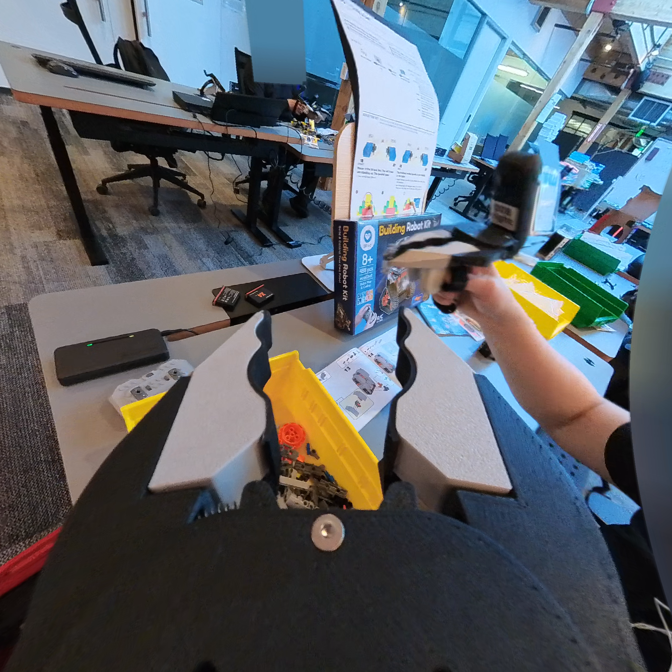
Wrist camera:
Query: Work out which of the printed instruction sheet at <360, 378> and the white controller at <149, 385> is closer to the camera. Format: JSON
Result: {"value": "white controller"}
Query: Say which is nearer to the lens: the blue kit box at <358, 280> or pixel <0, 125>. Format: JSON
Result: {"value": "blue kit box at <358, 280>"}
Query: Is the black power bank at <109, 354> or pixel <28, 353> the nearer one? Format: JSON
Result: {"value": "black power bank at <109, 354>"}
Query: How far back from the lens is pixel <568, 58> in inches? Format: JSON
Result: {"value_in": 188.9}
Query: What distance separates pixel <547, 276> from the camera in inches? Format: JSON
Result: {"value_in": 43.6}
